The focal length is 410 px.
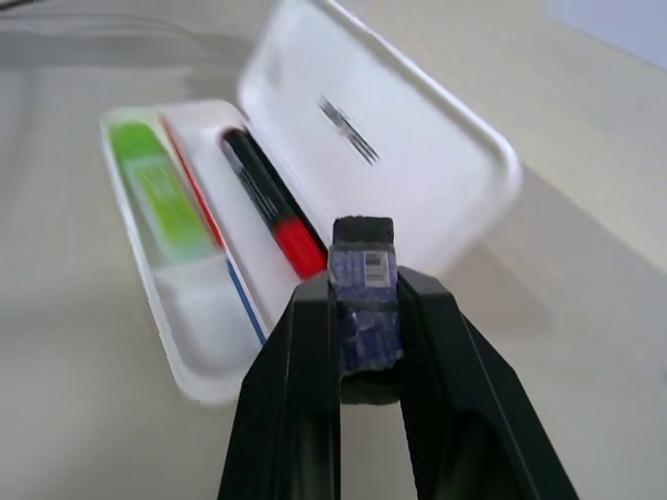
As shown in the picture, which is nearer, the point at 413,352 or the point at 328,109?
the point at 413,352

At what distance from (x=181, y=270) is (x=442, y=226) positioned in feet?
0.437

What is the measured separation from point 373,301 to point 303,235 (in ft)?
0.468

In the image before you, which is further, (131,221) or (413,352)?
(131,221)

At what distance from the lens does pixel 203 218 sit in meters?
0.228

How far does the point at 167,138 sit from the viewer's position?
0.277 meters

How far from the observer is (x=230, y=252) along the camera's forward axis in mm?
228

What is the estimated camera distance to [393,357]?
7.6 centimetres

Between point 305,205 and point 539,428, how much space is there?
19.6 cm

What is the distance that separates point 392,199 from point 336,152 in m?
0.050

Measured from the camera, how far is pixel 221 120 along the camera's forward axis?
0.299 metres

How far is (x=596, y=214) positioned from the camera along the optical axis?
327 millimetres

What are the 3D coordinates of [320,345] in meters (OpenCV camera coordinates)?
(-0.001, 0.015, 0.065)

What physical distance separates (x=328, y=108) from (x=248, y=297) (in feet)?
0.388

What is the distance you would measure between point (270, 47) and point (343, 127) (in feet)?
0.320

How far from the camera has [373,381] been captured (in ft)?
0.254

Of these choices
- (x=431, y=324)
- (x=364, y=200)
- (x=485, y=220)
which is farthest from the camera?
(x=364, y=200)

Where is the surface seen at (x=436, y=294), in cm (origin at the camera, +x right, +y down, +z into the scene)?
(2.0, 0.8, 7.6)

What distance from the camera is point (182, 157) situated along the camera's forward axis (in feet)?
0.884

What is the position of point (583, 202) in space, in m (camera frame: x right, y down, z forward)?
(0.208, -0.039, 0.334)

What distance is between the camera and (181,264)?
0.218 meters

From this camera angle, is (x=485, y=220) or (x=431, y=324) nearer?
(x=431, y=324)

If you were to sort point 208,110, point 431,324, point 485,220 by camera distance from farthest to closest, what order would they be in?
point 208,110 → point 485,220 → point 431,324
